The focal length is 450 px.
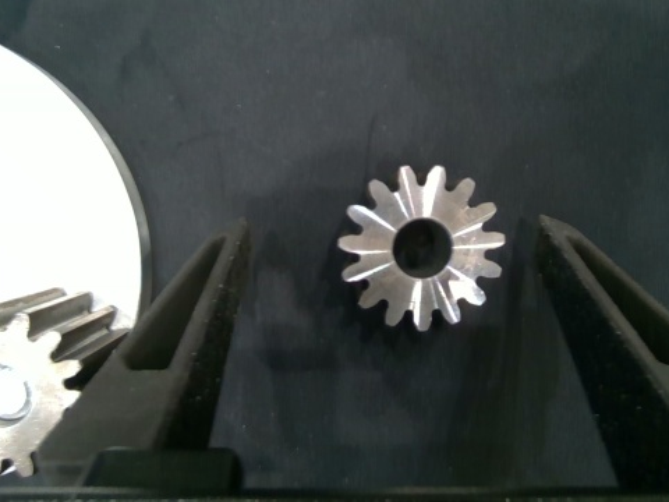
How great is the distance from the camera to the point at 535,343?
0.139 m

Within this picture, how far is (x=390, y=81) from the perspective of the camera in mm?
132

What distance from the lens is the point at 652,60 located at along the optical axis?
0.129 meters

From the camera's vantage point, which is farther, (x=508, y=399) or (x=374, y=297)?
(x=508, y=399)

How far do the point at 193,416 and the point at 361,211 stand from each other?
5.9 centimetres

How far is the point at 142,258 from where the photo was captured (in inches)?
5.34

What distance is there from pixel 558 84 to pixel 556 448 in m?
0.114

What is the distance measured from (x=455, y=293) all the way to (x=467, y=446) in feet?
0.203

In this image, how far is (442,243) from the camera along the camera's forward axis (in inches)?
4.54

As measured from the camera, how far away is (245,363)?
0.143 meters

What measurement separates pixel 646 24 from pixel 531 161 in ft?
0.167

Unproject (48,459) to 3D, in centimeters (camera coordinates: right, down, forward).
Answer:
(-4.0, 2.9, 6.4)

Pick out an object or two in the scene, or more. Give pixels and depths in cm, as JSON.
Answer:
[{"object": "small silvery gear", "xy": [424, 247], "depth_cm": 11.9}]

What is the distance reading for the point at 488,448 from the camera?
14.4 cm

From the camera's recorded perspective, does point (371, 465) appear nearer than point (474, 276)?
No

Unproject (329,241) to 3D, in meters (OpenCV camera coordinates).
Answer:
(-0.001, -0.003, 0.138)

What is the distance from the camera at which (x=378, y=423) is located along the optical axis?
5.66 inches

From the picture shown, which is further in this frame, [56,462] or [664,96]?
[664,96]
